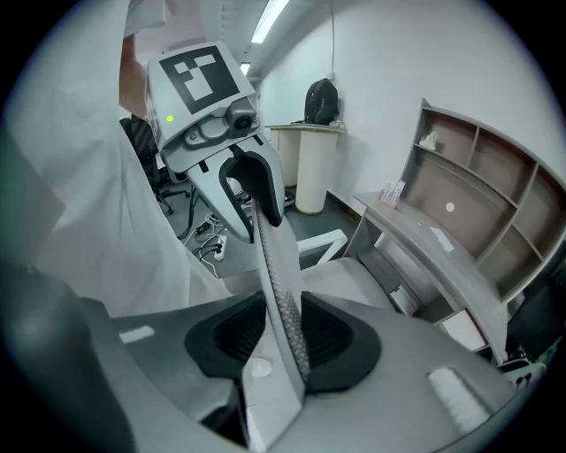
### How far does the camera sit from point [314, 221]?
117.7 centimeters

### Length of the straight line joining point [382, 209] and the point at [275, 265]?
66.0 centimeters

### In the actual world, point [380, 216] is how far from point [173, 189]?
227.3 centimeters

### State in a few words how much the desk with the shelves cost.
Can't tell from the photo.

### Between point [244, 181] and point [314, 221], what's the distance?
105.0 centimeters

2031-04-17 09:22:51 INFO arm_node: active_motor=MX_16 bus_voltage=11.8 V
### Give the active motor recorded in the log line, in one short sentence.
The active motor is MX_16.

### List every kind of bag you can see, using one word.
Backpack

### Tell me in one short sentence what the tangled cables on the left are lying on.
The cables are lying on the floor.

